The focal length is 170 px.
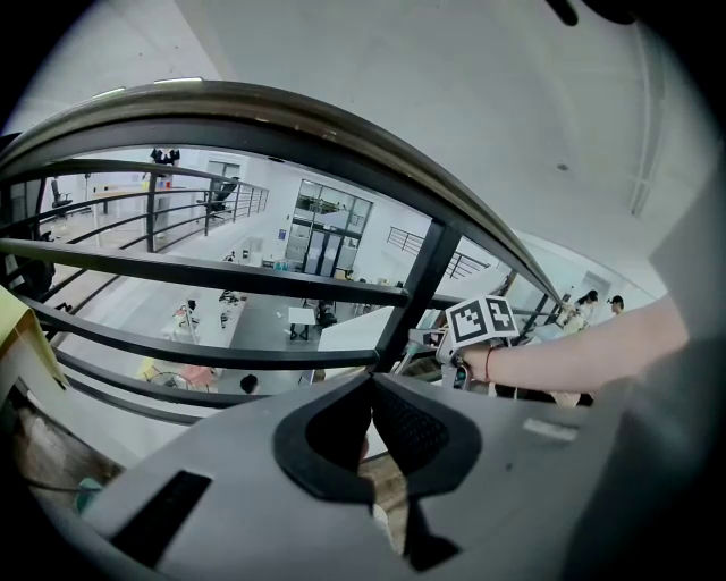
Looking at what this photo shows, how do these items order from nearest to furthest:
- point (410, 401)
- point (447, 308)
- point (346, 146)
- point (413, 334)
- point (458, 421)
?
point (458, 421)
point (410, 401)
point (346, 146)
point (413, 334)
point (447, 308)

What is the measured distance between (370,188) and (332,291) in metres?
0.161

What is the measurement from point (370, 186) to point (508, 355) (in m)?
0.305

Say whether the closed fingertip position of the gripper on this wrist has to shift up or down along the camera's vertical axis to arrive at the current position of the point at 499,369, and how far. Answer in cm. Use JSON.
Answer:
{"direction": "down", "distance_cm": 6.2}

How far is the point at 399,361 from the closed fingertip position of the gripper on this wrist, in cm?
36.4

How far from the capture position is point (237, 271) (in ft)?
0.668

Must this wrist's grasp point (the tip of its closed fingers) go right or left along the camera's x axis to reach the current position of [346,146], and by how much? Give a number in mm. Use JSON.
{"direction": "left", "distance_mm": 31}

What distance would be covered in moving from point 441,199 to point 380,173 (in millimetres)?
110

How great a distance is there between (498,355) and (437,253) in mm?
201

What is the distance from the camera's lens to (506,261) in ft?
1.349

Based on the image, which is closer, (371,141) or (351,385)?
(351,385)

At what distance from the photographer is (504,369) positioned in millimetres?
198

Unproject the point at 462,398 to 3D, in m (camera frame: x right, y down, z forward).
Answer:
(0.044, 0.050, 0.066)

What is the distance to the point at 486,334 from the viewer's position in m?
0.200

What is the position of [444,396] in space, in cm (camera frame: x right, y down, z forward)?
(3.7, 5.1, 7.1)

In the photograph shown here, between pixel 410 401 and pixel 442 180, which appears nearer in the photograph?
pixel 410 401

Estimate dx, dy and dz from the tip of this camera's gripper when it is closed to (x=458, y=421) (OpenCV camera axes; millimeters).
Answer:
(27, -3, -58)

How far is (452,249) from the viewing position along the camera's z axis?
0.311m

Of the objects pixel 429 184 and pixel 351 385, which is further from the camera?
pixel 429 184

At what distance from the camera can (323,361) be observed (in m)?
0.359

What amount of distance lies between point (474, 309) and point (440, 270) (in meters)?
0.123

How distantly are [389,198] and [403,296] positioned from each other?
0.185 m

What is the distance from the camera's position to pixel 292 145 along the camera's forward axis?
0.145 metres

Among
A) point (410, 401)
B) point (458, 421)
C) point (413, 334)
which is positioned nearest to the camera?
point (458, 421)

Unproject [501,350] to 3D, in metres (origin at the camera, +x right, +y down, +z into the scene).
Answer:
(0.201, 0.088, 0.209)

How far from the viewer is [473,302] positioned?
0.229 meters

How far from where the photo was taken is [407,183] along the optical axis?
21.0 centimetres
